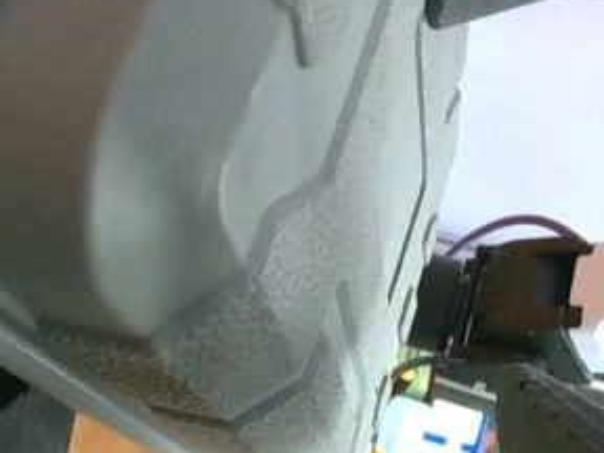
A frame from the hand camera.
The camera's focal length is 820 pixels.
(1) Work out which of the spot at pixel (311, 370) and the spot at pixel (217, 200) is closer to the camera.
A) the spot at pixel (217, 200)
B) the spot at pixel (311, 370)
Solution: A) the spot at pixel (217, 200)
(2) Work out which of the spot at pixel (42, 443) and the spot at pixel (573, 154) is closer to the camera.
A) the spot at pixel (42, 443)
B) the spot at pixel (573, 154)
Solution: A) the spot at pixel (42, 443)
(3) Work out which of the spot at pixel (472, 315) and the spot at pixel (206, 275) is closer to the camera.
A) the spot at pixel (472, 315)
B) the spot at pixel (206, 275)
Solution: B) the spot at pixel (206, 275)
(4) What is the depth value of the spot at pixel (248, 15)?
A) 0.014m
B) 0.029m
C) 0.130m
D) 0.062m
Solution: D) 0.062m
